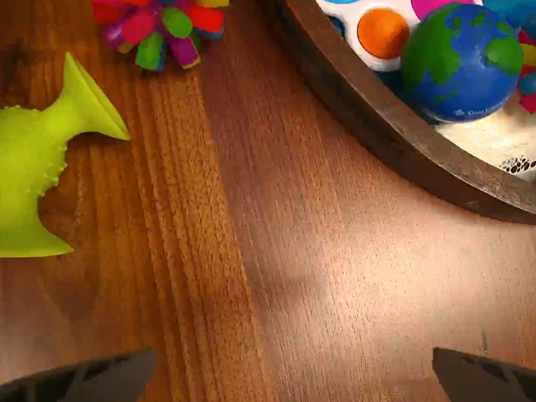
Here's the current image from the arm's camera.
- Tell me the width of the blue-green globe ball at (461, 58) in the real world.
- about 6.0 centimeters
